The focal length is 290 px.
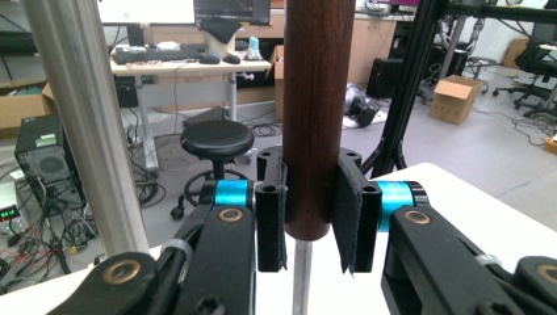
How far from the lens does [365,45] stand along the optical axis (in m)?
3.072

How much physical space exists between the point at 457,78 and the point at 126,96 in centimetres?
304.4

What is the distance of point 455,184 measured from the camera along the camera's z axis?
653mm

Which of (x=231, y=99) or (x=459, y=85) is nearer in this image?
(x=231, y=99)

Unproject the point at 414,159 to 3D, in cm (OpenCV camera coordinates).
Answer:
(100.2, 1.5, 209.8)

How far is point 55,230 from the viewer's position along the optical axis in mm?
1301

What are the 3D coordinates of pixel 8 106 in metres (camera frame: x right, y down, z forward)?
(-1.703, -0.318, 1.787)

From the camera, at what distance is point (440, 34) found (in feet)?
10.320

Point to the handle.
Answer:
(315, 110)

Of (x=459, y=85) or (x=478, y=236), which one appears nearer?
(x=478, y=236)

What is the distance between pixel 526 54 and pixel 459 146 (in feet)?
6.130

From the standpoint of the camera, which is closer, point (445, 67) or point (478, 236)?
point (478, 236)

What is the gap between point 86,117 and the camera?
102 millimetres

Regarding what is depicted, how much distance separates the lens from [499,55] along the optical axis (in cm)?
406.4

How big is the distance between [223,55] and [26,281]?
133.9cm

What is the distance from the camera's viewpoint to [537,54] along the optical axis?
309.8 centimetres

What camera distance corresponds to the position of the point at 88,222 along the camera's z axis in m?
1.347

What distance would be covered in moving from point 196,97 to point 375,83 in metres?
2.046
